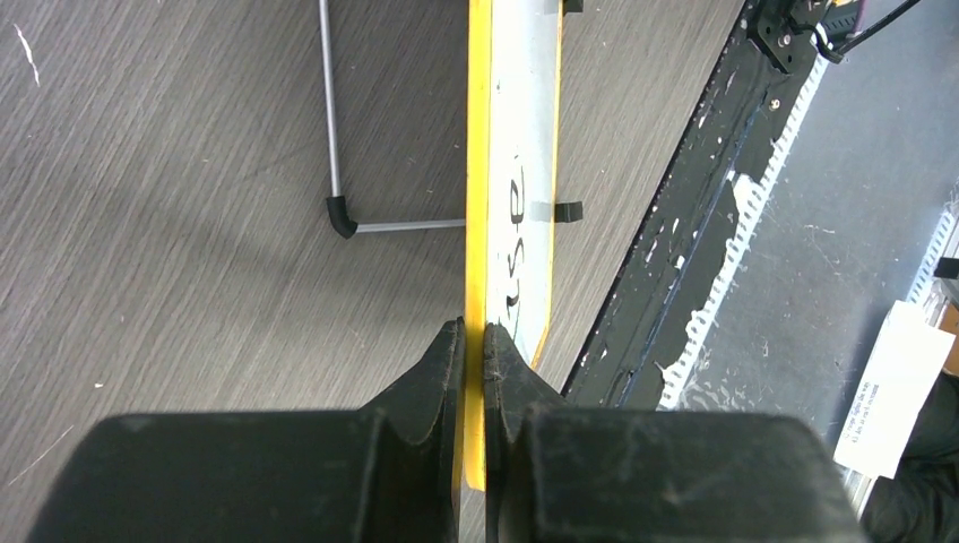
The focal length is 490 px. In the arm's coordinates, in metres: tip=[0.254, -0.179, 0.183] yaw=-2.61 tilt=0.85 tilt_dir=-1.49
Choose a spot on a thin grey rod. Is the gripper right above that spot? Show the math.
Thin grey rod: pixel (328, 91)
Where the gripper would land: (354, 271)
Offset right in the image ~ -0.013 m
Offset up in the image ~ 0.105 m
Image right, in the arm's axes = (cos(yaw), sin(yaw)) = (cos(-2.61), sin(-2.61)) = (-0.862, -0.507)
Image up, in the arm's axes = (-sin(yaw), cos(yaw)) = (0.507, -0.862)
Move = offset right * image right + offset up * image up = -0.013 * (-0.862, -0.507) + 0.105 * (0.507, -0.862) = (0.064, -0.084) m
Goal = tip + move = (0.254, -0.179) + (0.064, -0.084) = (0.318, -0.263) m
Length of the move = sqrt(0.064**2 + (-0.084)**2) = 0.106 m
Lined up (within 0.02 m)? 0.106 >= 0.02, so no
